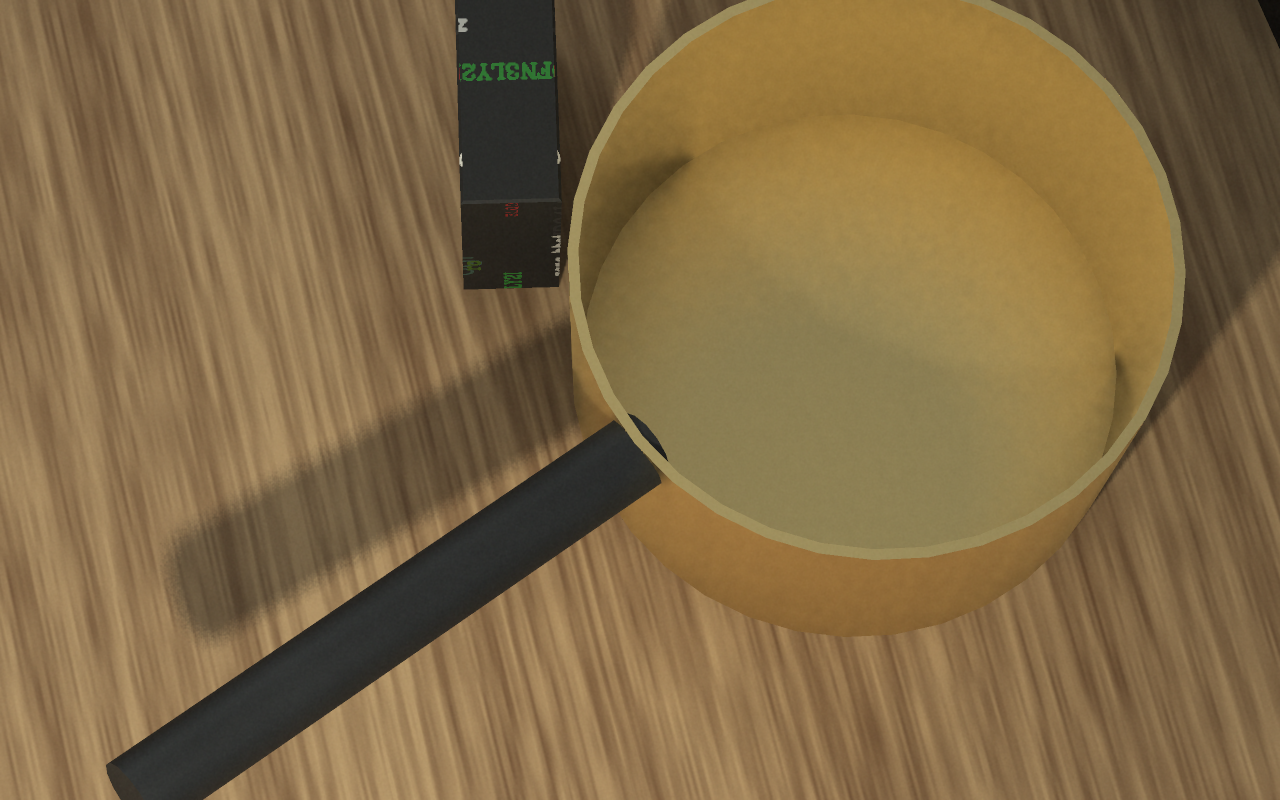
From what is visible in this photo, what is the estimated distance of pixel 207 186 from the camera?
1.17 m

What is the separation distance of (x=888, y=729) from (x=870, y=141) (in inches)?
7.11

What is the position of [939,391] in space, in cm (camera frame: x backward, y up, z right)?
(-115.5, 0.3, 8.9)

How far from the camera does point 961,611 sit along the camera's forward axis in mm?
1132

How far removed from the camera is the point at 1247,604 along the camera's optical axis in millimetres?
1143

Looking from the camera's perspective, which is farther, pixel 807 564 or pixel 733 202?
pixel 733 202

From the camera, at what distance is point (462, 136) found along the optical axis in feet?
3.61

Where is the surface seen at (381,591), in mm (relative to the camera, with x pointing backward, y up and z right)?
(-1024, -50, -68)

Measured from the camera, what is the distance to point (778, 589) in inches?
43.13

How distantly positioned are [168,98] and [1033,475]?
284 mm

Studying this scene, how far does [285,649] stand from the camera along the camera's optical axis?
101.5cm

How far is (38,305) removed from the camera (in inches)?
45.63

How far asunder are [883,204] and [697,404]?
0.278 feet

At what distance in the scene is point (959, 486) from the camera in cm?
114.7

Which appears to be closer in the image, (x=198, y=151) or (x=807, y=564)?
(x=807, y=564)

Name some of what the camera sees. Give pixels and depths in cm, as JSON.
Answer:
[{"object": "pot", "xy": [804, 347], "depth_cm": 115.8}]

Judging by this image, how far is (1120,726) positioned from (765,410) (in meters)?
0.14

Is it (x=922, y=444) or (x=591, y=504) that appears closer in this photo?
(x=591, y=504)
